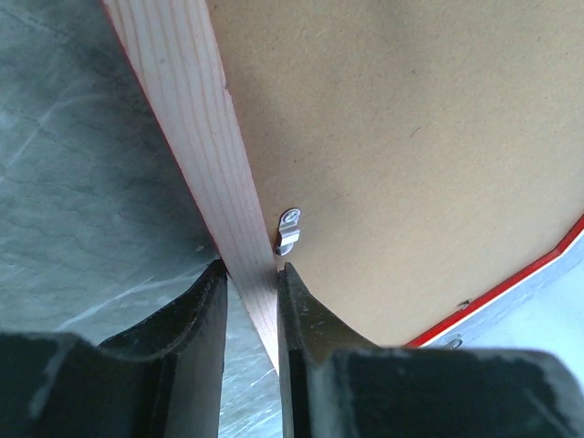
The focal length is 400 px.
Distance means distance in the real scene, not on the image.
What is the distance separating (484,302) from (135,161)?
40.7 cm

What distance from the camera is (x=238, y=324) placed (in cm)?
19.8

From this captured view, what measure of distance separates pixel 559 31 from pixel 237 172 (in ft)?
0.43

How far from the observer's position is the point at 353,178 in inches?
5.89

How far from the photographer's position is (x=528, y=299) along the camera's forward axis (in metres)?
0.77

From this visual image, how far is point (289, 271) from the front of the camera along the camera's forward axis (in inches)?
5.04

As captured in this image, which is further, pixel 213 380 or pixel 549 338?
pixel 549 338

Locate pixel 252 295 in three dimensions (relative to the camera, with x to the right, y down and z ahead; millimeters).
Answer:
(-16, 31, 158)

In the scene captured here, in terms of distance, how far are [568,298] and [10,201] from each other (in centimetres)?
91.3

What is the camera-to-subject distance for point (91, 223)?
0.351 ft

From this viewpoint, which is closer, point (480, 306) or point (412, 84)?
point (412, 84)

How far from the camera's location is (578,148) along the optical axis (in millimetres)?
244

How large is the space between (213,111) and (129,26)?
0.03 meters

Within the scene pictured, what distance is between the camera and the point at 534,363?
0.04 m

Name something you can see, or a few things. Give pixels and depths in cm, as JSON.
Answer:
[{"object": "small metal clip", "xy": [289, 229], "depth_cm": 15.2}]

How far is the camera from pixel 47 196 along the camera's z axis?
0.09 m

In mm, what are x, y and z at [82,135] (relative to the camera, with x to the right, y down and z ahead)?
(-49, -19, 89)

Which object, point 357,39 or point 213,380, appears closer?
point 213,380
